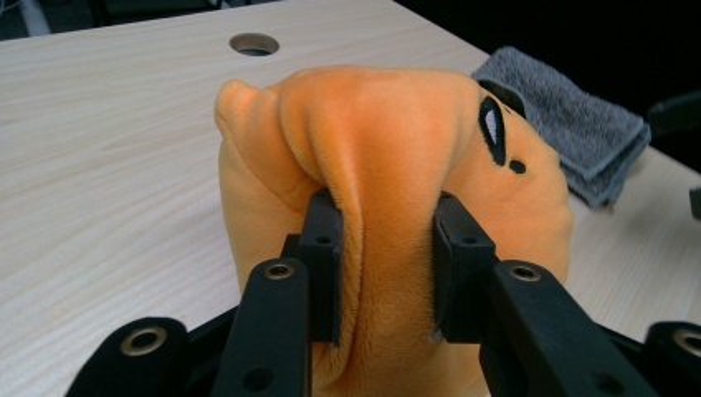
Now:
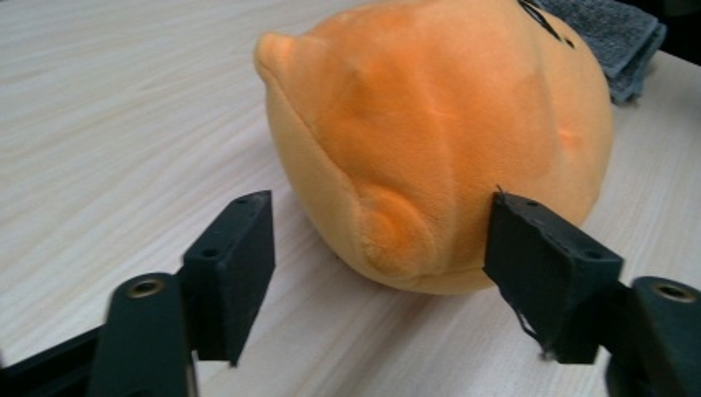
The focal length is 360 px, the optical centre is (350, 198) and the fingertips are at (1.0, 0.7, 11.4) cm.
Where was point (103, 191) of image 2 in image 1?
[29, 261]
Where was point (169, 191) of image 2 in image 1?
[96, 267]
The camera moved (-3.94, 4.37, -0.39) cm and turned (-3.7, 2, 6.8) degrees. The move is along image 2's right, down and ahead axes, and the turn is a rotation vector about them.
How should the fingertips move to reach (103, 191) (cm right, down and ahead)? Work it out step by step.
Same point in image 1: (29, 261)
Lens distortion: small
With the camera's turn undone = (29, 261) rotated by (3.7, -2, -6.8) degrees = (19, 278)
Disparity in y = 278 − 191 = 87 px
Pixels from centre = 278 − 198 = 80 px
Depth = (focal length × move down − pixels from centre × move ahead) ÷ disparity = (360 × 4.37 − 80 × (-0.39)) ÷ 87 = (1573.2 − (-31.2)) ÷ 87 = 1604.4 ÷ 87 = 18.4 cm
Right of the camera ≈ -12.8 cm
Down from the camera ≈ -0.4 cm
Offset = (right, down, depth) − fingertips = (-12.8, -0.4, 18.4) − (1.0, 0.7, 11.4) = (-13.8, -1.1, 7.0) cm
Would closing now pinch that exact spot? no
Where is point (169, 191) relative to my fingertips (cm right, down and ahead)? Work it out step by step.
Same point in image 1: (96, 267)
Lens distortion: small
With the camera's turn undone = (96, 267) rotated by (3.7, -2, -6.8) degrees = (89, 275)
Disparity in y = 275 − 191 = 84 px
Pixels from centre = 275 − 198 = 77 px
Depth = (focal length × move down − pixels from centre × move ahead) ÷ disparity = (360 × 4.37 − 77 × (-0.39)) ÷ 84 = (1573.2 − (-30.03)) ÷ 84 = 1603.23 ÷ 84 = 19.1 cm
Right of the camera = (x − centre x) × depth ÷ focal length = (169 − 350) × 19.1 ÷ 360 = -9.6 cm
Down from the camera = (y − centre y) × depth ÷ focal length = (191 − 198) × 19.1 ÷ 360 = -0.4 cm
Offset = (right, down, depth) − fingertips = (-9.6, -0.4, 19.1) − (1.0, 0.7, 11.4) = (-10.6, -1.1, 7.7) cm
Would closing now pinch that exact spot? no
